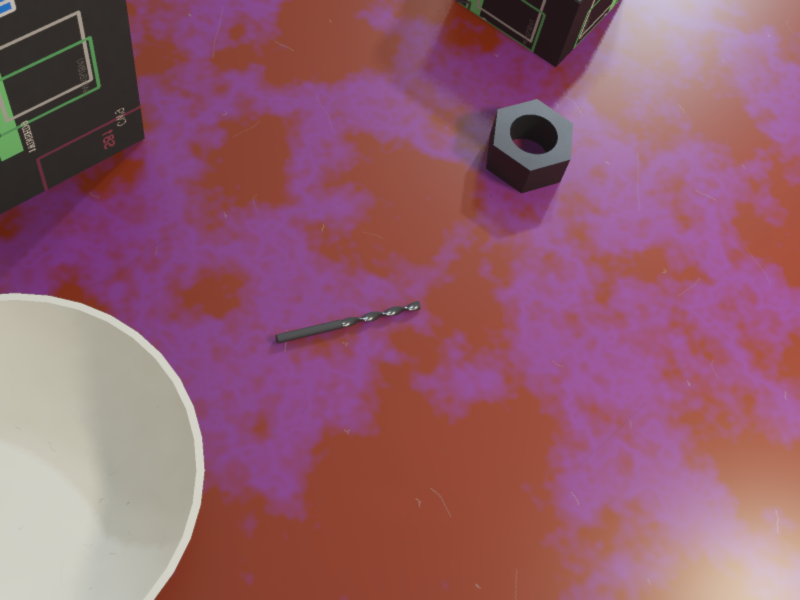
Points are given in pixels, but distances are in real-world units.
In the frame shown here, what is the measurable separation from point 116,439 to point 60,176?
5.33 inches

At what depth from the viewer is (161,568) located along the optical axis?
41.0 centimetres

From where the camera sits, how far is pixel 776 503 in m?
0.485

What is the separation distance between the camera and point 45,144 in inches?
19.16

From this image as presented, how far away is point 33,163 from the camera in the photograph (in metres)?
0.491

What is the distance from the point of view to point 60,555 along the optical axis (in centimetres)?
43.2

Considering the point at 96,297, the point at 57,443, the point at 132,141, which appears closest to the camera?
the point at 57,443

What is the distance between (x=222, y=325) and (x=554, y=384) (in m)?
0.153

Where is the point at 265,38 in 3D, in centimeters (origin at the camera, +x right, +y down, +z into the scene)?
(-7.0, -13.7, 57.3)

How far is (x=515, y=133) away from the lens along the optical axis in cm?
55.6

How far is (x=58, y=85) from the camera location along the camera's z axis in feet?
1.517

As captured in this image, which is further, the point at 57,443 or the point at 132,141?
the point at 132,141

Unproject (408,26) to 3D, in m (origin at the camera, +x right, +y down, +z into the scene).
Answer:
(0.005, -0.147, 0.589)

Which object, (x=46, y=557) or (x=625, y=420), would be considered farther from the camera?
(x=625, y=420)

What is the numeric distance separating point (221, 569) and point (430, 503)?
9.1cm

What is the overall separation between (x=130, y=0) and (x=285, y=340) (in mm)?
214

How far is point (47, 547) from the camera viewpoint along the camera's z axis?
43.3 centimetres
